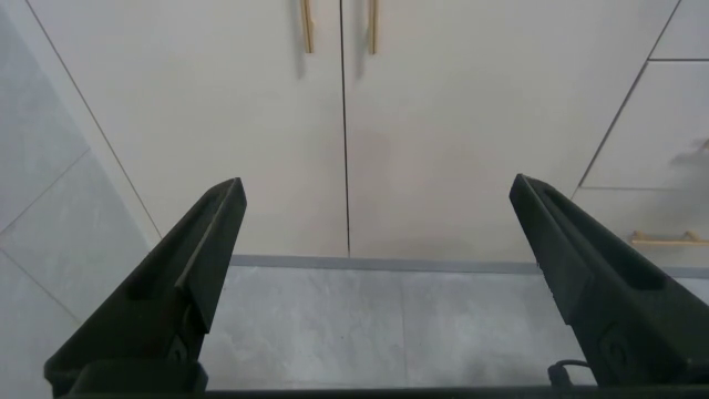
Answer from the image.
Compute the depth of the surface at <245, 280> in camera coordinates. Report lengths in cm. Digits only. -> 78.7
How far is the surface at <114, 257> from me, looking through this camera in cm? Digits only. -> 59.4
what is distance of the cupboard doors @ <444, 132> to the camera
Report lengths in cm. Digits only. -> 47.8
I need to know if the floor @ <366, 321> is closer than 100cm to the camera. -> yes
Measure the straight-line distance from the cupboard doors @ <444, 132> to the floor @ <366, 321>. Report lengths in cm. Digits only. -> 42.3
